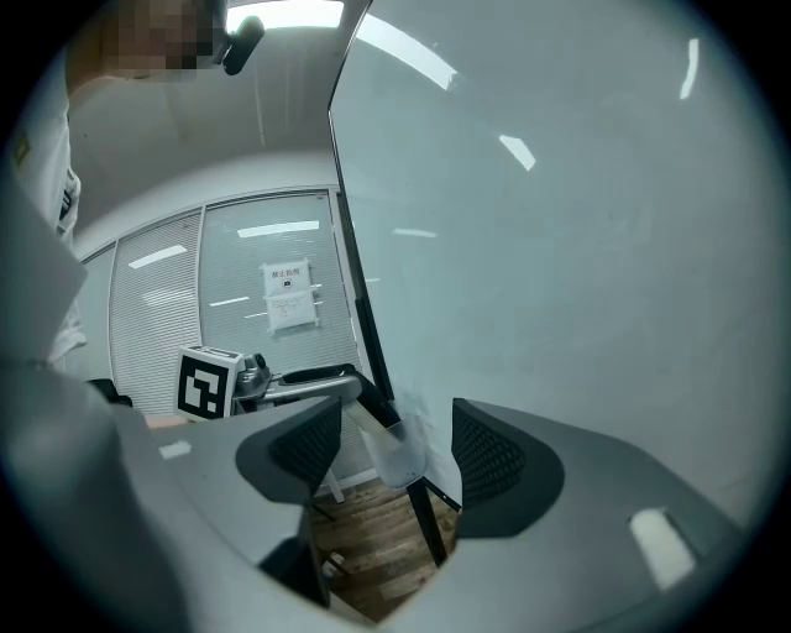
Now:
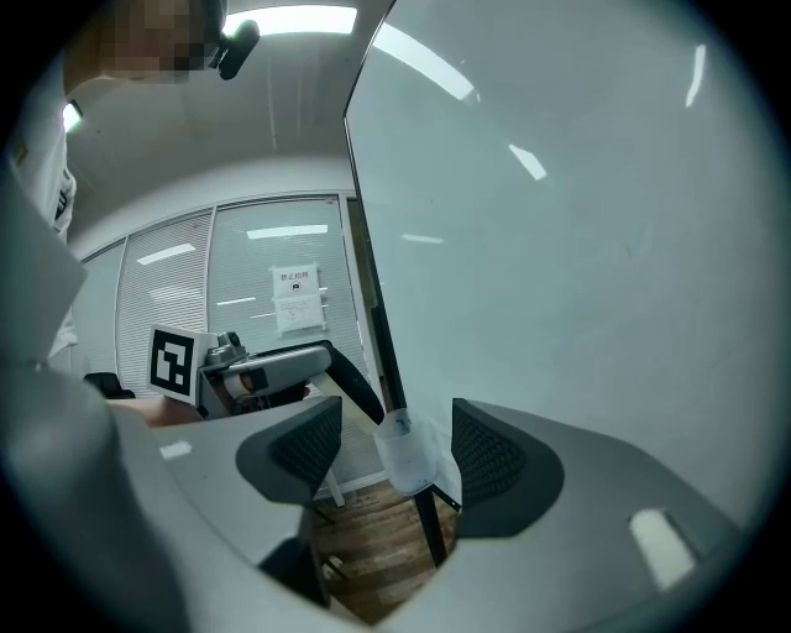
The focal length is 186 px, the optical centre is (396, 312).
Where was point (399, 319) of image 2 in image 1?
[383, 311]
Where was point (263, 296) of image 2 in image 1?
[256, 294]
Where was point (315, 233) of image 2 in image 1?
[306, 229]
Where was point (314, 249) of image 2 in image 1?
[305, 245]
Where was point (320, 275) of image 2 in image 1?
[312, 271]
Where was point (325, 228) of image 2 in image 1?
[316, 224]
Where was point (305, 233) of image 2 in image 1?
[296, 229]
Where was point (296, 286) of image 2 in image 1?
[287, 283]
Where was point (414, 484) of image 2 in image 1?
[403, 476]
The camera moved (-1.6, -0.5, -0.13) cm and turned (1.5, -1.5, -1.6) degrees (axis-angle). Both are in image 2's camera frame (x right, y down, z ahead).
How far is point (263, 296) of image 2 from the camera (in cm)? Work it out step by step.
Match in image 1: (256, 294)
Lens distortion: too large to triangulate
Estimated depth ~ 110.1 cm
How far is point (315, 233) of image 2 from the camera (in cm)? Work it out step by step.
Match in image 1: (306, 229)
Lens distortion: too large to triangulate
Estimated depth ~ 131.6 cm
